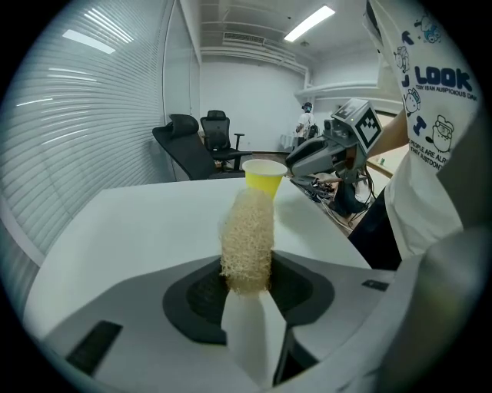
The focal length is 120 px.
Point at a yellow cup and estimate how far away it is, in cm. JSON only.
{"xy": [257, 173], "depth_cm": 17.1}
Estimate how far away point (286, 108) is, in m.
2.90
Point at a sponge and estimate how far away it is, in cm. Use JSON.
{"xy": [248, 277], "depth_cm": 7.1}
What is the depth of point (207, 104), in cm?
243.9
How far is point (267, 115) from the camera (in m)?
2.93
